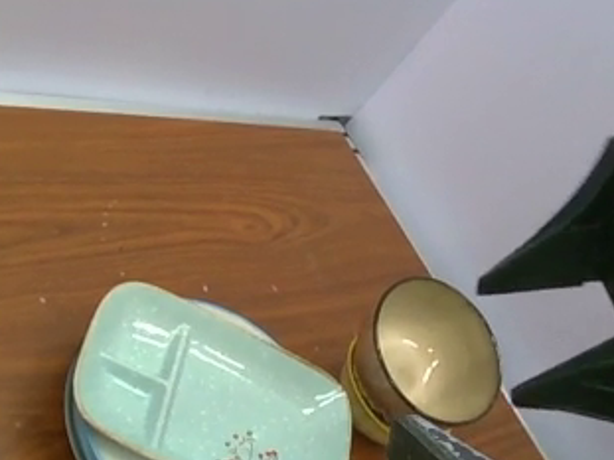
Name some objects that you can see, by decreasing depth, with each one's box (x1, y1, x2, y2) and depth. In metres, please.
- brown bowl: [347, 276, 501, 426]; 0.683 m
- brown bowl: [340, 338, 389, 444]; 0.675 m

